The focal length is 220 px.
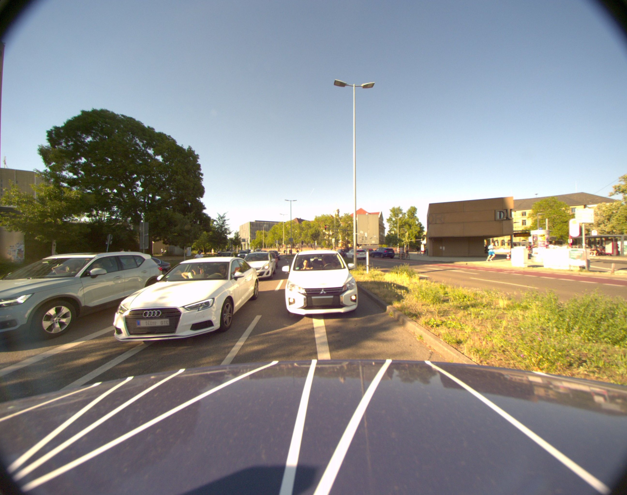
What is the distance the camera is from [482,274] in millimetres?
12662

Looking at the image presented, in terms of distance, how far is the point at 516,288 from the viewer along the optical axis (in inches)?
337

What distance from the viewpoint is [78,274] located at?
4.86 metres

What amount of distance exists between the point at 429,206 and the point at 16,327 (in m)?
34.9

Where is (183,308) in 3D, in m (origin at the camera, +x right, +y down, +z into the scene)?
(-2.16, 0.97, 3.62)

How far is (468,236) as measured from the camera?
103ft

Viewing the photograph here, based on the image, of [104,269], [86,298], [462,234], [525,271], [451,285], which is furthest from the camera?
[462,234]

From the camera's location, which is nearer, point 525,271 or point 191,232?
point 525,271

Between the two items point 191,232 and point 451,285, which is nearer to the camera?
point 451,285

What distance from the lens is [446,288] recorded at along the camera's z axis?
26.0 ft

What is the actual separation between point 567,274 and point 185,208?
124ft

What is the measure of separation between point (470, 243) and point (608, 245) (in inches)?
646

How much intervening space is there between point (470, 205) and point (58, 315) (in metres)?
35.8

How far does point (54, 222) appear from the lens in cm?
917

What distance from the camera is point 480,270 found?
587 inches

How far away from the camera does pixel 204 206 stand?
107 ft

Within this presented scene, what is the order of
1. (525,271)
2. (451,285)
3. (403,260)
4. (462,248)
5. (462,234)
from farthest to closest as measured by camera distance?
(462,248) > (462,234) > (403,260) > (525,271) > (451,285)

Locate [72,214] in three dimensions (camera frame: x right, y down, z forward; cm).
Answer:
(-1113, -165, 1012)

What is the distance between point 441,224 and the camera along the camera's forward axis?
30099 mm

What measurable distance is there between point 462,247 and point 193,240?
3481cm

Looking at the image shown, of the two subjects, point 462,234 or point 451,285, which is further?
point 462,234

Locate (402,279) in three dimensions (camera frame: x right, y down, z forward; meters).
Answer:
(3.66, 1.21, 9.17)

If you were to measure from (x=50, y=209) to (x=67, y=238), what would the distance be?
5.53ft
